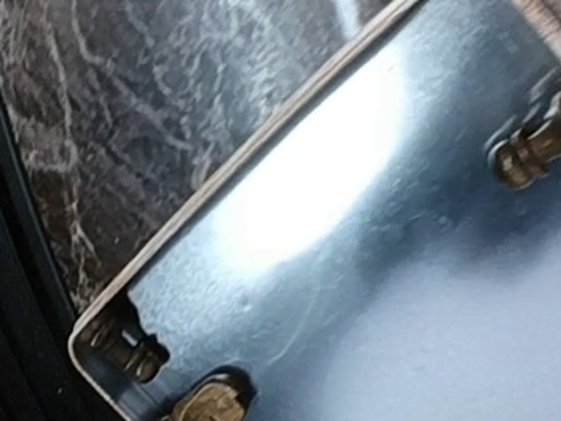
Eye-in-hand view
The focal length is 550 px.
Please tell me the depth of the surface at 67,107 as seen from the camera. Answer in m.
Answer: about 0.153 meters
What is the depth value of the surface at 15,232? Answer in m.
Answer: about 0.177 meters
From where the camera stands, is the surface at 10,394 or the surface at 512,19 closer?
Answer: the surface at 512,19
